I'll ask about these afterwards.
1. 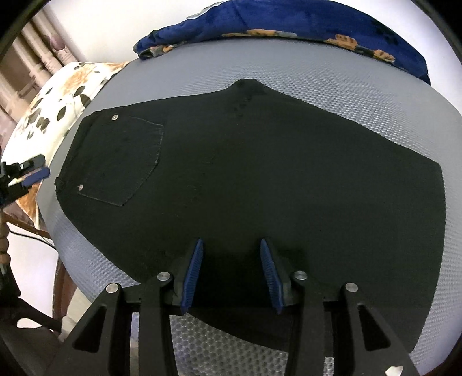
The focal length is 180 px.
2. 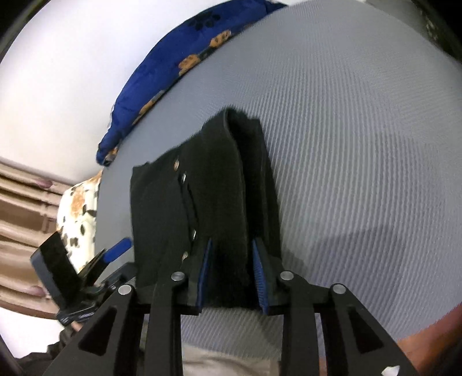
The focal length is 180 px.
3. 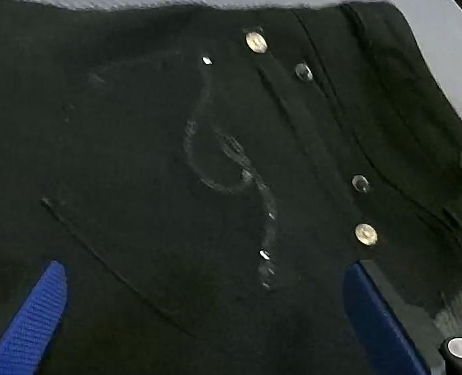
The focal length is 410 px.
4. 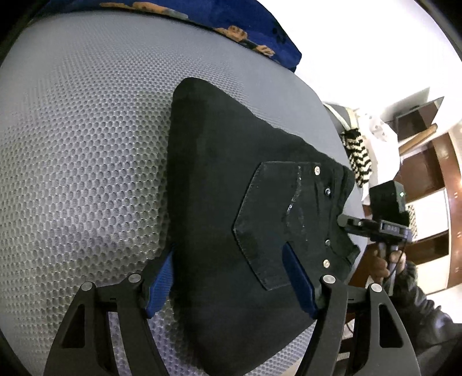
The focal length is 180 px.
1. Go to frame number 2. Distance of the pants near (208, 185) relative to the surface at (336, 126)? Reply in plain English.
~14.6 cm
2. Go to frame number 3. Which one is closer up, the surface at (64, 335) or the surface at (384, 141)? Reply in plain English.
The surface at (64, 335) is nearer the lens.
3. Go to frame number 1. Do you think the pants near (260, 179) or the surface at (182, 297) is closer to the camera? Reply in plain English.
The surface at (182, 297) sits closer.
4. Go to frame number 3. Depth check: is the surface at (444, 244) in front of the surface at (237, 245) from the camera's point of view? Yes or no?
no
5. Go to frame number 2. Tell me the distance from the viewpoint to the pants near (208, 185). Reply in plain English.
It's roughly 17.3 cm from the lens.
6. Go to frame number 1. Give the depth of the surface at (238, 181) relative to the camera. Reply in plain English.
Depth: 14.8 cm.
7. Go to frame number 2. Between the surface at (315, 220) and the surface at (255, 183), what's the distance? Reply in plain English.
Straight line: 6.6 cm.
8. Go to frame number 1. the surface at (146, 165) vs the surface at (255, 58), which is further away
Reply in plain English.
The surface at (255, 58), I'd say.
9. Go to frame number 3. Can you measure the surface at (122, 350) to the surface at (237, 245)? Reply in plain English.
Close to 6.8 cm.
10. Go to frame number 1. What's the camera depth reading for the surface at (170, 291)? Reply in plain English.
Its depth is about 7.1 cm.
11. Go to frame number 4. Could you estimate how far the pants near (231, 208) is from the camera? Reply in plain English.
I'd say 14.1 cm.
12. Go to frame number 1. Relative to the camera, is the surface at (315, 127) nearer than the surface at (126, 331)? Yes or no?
no
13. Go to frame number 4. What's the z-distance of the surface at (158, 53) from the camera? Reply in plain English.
The depth is 15.8 cm.
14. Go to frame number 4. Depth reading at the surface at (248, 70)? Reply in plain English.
27.1 cm from the camera.
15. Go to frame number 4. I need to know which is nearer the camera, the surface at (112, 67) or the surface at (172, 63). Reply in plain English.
Looks like the surface at (112, 67).
